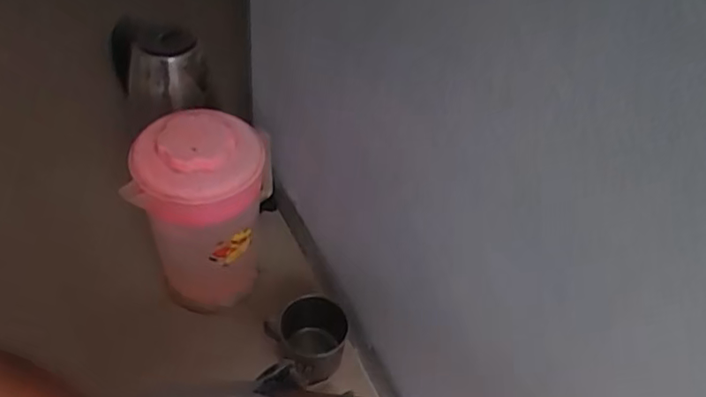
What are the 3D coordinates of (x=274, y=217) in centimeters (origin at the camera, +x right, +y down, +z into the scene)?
(-12.5, 3.0, 92.5)

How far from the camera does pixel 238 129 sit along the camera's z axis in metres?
0.731

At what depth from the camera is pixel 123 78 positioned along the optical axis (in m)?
1.125

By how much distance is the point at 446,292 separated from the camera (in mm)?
607

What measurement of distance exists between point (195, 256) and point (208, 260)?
1.8 cm

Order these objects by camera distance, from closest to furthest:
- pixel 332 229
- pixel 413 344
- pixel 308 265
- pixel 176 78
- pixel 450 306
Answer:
pixel 450 306, pixel 413 344, pixel 332 229, pixel 308 265, pixel 176 78

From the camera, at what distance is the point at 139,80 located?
42.10 inches

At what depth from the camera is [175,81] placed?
3.308 feet

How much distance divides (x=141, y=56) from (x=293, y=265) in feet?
1.508

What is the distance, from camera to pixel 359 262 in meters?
0.719

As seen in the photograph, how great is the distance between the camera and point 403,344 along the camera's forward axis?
0.696 meters

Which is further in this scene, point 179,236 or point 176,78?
point 176,78

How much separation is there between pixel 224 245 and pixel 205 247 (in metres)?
0.027

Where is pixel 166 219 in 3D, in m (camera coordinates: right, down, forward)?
(-0.220, 0.024, 0.687)

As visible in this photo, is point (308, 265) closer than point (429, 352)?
No

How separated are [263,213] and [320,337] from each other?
0.693 feet

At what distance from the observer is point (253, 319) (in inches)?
36.60

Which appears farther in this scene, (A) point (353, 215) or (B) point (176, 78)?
(B) point (176, 78)

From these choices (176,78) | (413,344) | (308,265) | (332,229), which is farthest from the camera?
(176,78)

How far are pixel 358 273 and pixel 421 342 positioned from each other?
11.9cm

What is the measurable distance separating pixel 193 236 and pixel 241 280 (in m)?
0.116

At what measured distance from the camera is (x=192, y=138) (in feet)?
2.320

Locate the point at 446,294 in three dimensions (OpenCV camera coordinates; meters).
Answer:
(0.098, 0.100, 0.606)
